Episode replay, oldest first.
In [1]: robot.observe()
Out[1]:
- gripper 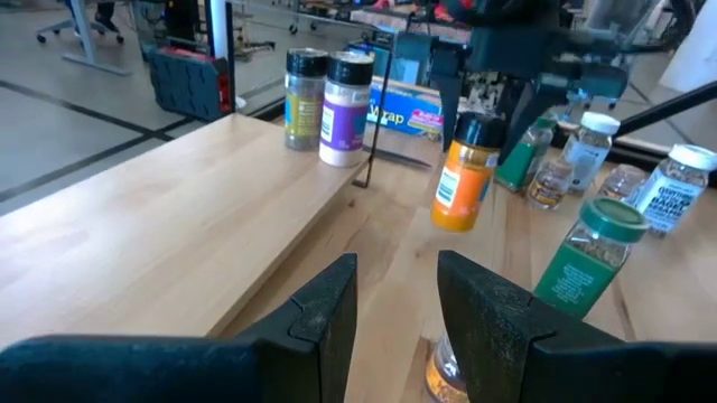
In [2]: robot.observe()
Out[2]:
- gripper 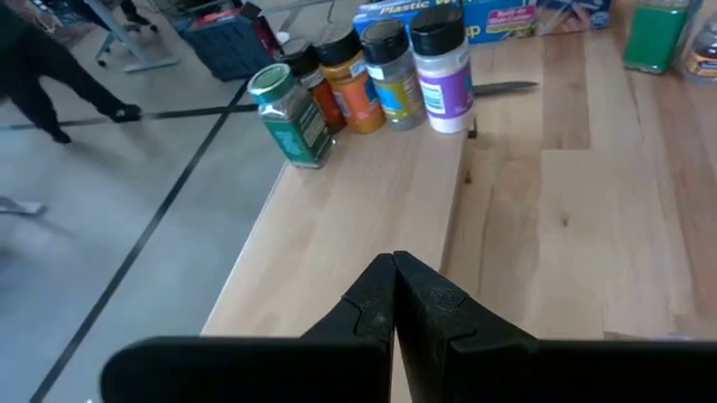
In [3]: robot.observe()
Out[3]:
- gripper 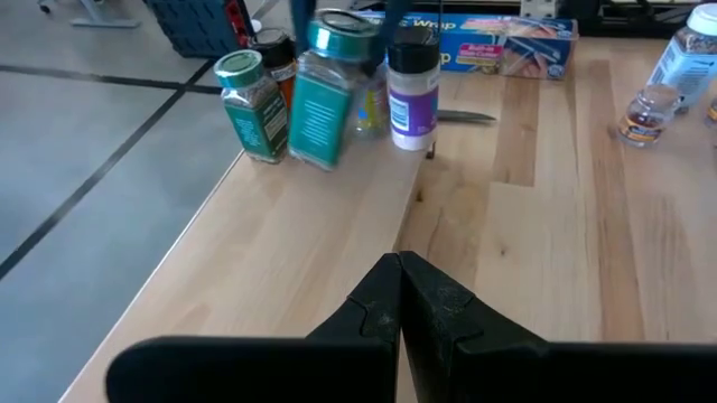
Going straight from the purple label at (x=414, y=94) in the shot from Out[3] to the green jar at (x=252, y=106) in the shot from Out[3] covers 0.146 m.
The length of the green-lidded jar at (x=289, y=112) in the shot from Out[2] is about 0.106 m.
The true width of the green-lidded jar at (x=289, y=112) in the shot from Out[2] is 0.056 m.
